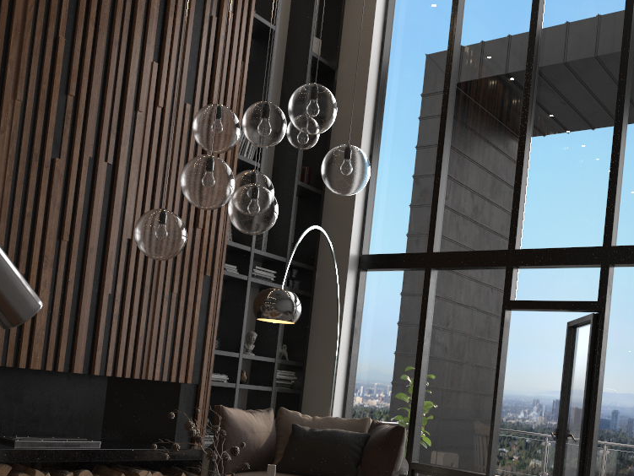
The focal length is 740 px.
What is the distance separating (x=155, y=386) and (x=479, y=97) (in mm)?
4125

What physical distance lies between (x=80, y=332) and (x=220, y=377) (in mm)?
1693

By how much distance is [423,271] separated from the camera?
24.3 feet

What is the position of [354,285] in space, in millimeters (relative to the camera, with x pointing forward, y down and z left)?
(7740, 499, -397)

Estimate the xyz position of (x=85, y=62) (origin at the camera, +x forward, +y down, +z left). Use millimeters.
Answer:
(5726, -1251, 1684)

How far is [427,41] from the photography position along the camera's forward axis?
8.02 metres

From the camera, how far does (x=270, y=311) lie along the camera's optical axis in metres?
4.71

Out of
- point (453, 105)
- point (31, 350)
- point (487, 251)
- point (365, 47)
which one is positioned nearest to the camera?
point (31, 350)

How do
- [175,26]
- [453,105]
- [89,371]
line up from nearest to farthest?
[89,371], [175,26], [453,105]

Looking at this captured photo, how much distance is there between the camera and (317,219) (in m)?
8.02

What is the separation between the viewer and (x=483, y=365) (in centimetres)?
674

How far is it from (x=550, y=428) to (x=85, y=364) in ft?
68.0

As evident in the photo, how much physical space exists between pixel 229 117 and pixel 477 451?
422 cm

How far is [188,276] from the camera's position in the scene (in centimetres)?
638

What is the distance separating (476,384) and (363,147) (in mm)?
2768

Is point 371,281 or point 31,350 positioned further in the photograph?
point 371,281

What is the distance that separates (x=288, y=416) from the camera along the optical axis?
5800 mm

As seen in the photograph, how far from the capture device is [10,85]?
5.26m

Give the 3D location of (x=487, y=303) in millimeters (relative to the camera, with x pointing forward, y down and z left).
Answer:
(6865, 607, -1594)

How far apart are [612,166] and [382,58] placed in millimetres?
2896

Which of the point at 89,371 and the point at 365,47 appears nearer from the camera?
the point at 89,371

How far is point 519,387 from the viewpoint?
24020 millimetres
